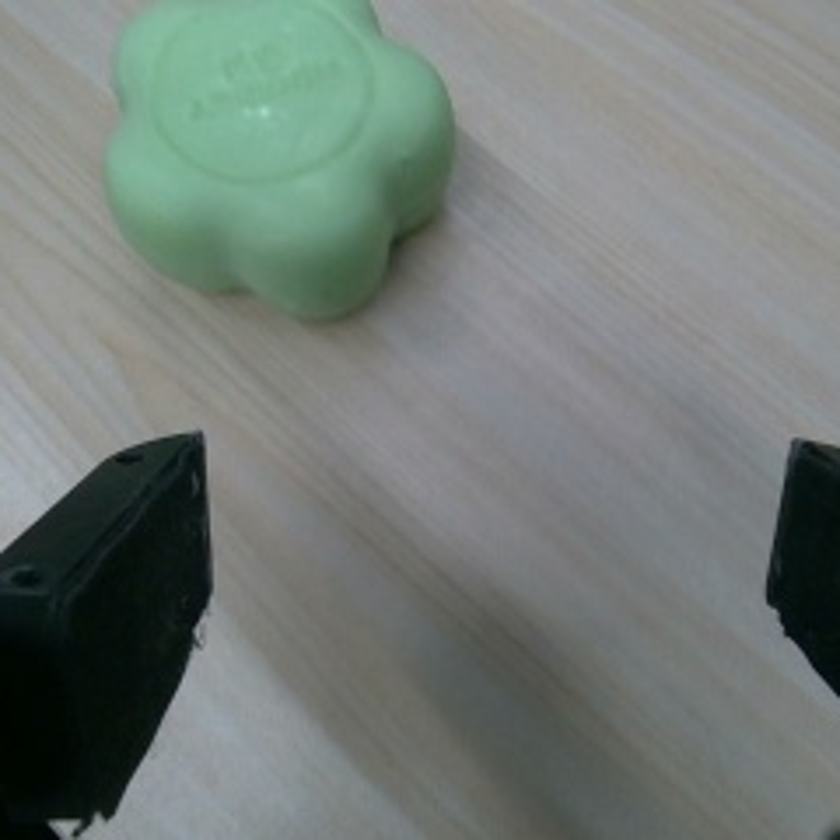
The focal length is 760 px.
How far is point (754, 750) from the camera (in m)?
0.14
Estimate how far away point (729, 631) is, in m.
0.14
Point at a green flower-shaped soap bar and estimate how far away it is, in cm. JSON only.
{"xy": [278, 152], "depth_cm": 12.9}
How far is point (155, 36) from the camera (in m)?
0.14
